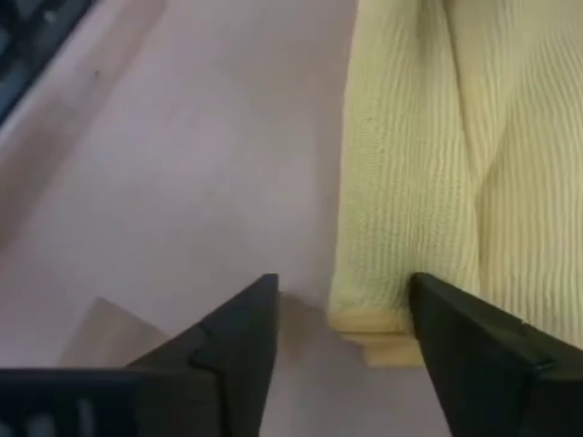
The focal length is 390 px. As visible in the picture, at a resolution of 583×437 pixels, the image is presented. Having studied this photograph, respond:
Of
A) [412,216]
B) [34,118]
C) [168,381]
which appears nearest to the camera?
[168,381]

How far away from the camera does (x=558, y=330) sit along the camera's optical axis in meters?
0.101

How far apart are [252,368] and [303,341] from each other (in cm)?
3.7

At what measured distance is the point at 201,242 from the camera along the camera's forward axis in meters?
0.116

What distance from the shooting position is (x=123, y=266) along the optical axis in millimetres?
114

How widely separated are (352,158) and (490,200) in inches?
1.65

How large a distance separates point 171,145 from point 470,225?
9.0cm

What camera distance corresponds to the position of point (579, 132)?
0.110m

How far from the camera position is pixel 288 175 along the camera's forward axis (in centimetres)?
12.0

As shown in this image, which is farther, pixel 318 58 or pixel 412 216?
pixel 318 58

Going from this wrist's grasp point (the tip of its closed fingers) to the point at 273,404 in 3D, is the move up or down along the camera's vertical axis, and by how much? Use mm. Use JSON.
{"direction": "down", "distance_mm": 32}

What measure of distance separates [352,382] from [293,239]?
43 mm

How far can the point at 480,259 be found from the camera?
4.15 inches

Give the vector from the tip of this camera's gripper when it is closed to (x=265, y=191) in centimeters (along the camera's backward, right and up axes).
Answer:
(-1.1, -2.3, 2.7)

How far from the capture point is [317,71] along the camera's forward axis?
127 millimetres

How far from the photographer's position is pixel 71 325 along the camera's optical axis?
0.363 feet

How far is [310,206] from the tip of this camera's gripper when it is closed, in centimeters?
2.6

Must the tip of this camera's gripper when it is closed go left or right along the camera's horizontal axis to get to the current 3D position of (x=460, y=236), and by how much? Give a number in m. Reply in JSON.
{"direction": "right", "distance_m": 0.029}

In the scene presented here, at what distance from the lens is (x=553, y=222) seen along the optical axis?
10.5cm

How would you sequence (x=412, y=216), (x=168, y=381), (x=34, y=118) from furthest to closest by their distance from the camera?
(x=34, y=118) → (x=412, y=216) → (x=168, y=381)

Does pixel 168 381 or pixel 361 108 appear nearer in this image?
pixel 168 381

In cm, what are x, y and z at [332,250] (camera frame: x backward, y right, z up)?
(-11.5, 1.2, -0.9)

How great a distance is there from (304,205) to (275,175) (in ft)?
0.042

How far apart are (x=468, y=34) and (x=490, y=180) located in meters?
0.043

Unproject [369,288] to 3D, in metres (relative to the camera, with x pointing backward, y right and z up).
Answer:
(-0.100, 0.020, -0.018)

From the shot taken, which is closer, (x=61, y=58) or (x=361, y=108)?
(x=361, y=108)

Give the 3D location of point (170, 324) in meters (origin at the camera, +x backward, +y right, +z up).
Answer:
(-0.111, -0.033, -0.029)
